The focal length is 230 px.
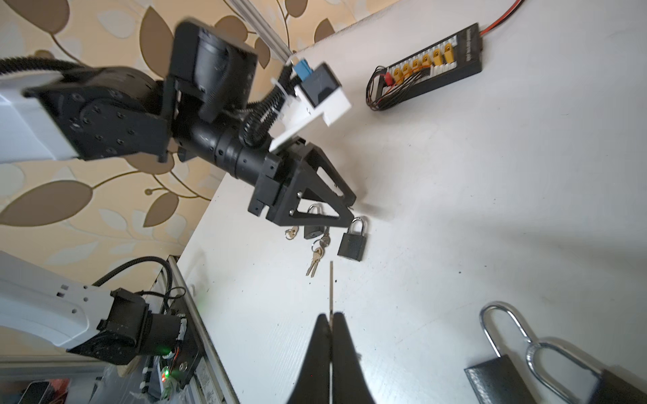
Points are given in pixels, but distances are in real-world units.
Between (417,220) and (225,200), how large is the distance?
51.7 cm

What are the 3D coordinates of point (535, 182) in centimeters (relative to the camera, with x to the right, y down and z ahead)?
(17.5, -1.1, 19.5)

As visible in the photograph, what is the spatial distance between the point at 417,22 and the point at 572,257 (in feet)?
1.341

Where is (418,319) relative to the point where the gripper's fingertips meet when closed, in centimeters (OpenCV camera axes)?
(8.0, 5.5, 11.3)

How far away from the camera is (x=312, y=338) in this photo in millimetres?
77

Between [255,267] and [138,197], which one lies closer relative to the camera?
[255,267]

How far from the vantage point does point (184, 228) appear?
69.7cm

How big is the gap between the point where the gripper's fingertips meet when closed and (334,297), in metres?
0.189

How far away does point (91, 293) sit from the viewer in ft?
1.104

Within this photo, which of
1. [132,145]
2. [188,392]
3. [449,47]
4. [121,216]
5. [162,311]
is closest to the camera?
[132,145]

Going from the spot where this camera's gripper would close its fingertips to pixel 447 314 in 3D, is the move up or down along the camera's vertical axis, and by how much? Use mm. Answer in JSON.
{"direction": "down", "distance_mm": 45}

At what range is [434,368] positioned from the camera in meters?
0.185

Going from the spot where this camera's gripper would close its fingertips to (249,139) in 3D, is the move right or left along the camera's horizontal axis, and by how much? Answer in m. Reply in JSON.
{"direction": "left", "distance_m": 0.078}

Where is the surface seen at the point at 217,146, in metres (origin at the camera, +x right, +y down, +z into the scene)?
(-0.117, -0.047, 0.231)

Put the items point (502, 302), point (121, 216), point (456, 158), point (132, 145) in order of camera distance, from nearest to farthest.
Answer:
point (502, 302) → point (132, 145) → point (456, 158) → point (121, 216)

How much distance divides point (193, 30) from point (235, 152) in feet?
0.325

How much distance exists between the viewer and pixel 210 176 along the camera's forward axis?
28.58 inches

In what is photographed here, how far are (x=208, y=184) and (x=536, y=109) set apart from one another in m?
0.783

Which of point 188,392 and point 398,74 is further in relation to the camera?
point 188,392

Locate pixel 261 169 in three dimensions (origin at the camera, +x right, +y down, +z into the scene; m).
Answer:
(-0.065, -0.023, 0.208)

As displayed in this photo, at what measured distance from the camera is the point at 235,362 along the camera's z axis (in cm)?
33.0

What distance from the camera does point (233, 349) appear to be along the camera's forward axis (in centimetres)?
34.6

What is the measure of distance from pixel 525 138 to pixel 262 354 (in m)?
0.385

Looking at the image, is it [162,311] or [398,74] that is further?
[162,311]

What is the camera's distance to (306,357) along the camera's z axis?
6.9cm

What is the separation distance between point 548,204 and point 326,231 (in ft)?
0.766

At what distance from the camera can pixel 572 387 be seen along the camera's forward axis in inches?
5.49
